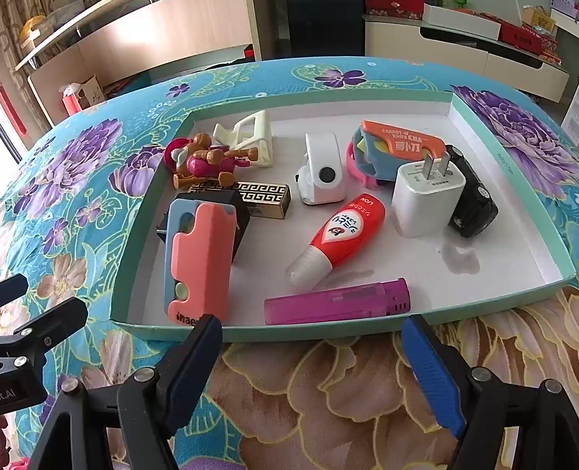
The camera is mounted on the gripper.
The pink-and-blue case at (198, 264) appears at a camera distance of 137mm.
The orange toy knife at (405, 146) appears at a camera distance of 168mm.
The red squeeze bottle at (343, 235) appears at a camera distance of 157mm.
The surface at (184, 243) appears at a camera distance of 139mm.
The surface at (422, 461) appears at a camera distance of 91mm.
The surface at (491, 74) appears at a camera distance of 991mm.
